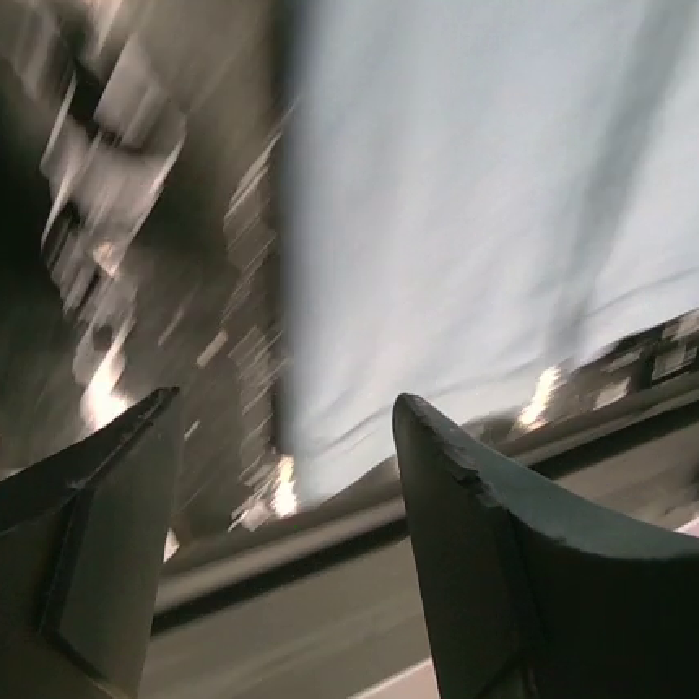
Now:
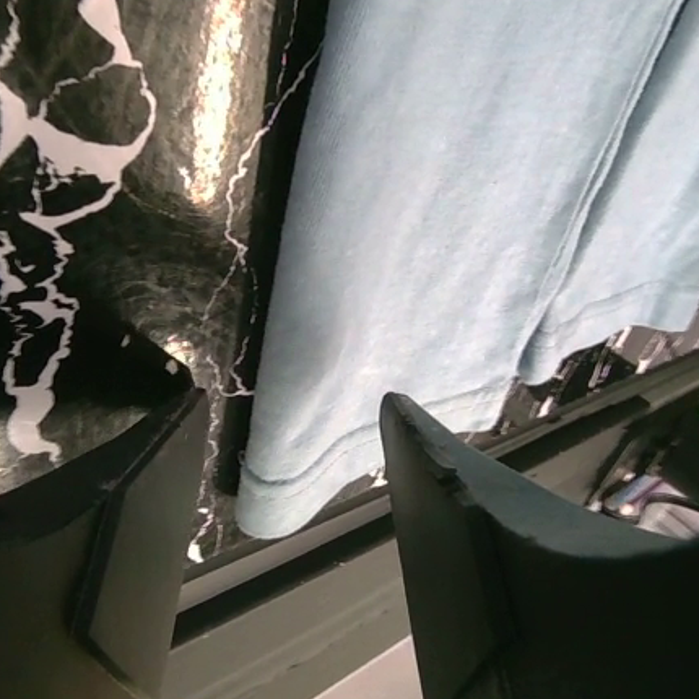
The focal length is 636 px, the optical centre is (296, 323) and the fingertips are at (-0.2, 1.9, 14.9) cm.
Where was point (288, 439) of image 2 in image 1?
[317, 408]
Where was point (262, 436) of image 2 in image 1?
[296, 407]
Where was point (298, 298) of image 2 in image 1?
[306, 286]
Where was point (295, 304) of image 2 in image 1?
[304, 292]
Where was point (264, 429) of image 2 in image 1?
[296, 401]
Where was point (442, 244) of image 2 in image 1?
[452, 234]
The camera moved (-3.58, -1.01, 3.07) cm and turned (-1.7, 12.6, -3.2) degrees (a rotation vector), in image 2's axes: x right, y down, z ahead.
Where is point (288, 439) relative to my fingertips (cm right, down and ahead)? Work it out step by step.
Same point in image 1: (317, 408)
Lens distortion: small
Corrected for the turn = (317, 408) rotated by (1.7, -12.6, 3.2) degrees = (172, 387)
Shift in x = 172 - 288 = -116 px
Pixels from centre = 172 - 296 = -124 px
Depth = (focal length * move right - pixels from centre * move ahead) / shift = (636 * (-3.58) - (-124) * 3.07) / (-116) = (-2276.88 - (-380.68)) / (-116) = -1896.2 / (-116) = 16.3 cm
Right of the camera = (x - centre x) * depth / focal length = (288 - 296) * 16.3 / 636 = -0.2 cm
Down from the camera = (y - centre y) * depth / focal length = (439 - 323) * 16.3 / 636 = 3.0 cm
From the fingertips = (right, down, depth) - fingertips = (-0.2, 3.0, 16.3) - (-0.2, 1.9, 14.9) = (0.0, 1.1, 1.4) cm
If I closed now, would that point be between the fingertips? no
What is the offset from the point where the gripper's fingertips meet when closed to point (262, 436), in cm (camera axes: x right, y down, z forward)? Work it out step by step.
Same point in image 1: (296, 407)
Lens distortion: small
Corrected for the turn = (296, 407) rotated by (1.7, -12.6, 3.2) degrees = (150, 386)
Shift in x = 150 - 262 = -112 px
Pixels from centre = 150 - 296 = -146 px
Depth = (focal length * move right - pixels from centre * move ahead) / shift = (636 * (-3.58) - (-146) * 3.07) / (-112) = (-2276.88 - (-448.22)) / (-112) = -1828.66 / (-112) = 16.3 cm
Right of the camera = (x - centre x) * depth / focal length = (262 - 296) * 16.3 / 636 = -0.9 cm
Down from the camera = (y - centre y) * depth / focal length = (436 - 323) * 16.3 / 636 = 2.9 cm
From the fingertips = (right, down, depth) - fingertips = (-0.9, 2.9, 16.3) - (-0.2, 1.9, 14.9) = (-0.7, 1.0, 1.4) cm
If I closed now, would that point be between the fingertips? maybe
